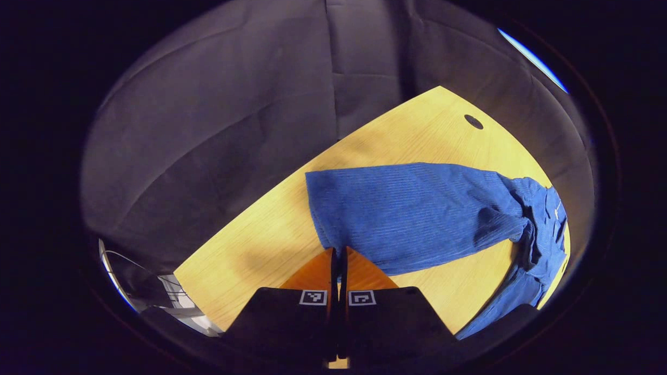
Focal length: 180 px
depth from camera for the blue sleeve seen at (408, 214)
17.7 centimeters.
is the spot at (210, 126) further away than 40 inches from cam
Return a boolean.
False
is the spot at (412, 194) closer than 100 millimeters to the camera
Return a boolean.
False
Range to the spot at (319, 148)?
75.1 centimeters.
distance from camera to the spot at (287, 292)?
7.2 centimeters.
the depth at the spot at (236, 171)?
57.2 centimeters.
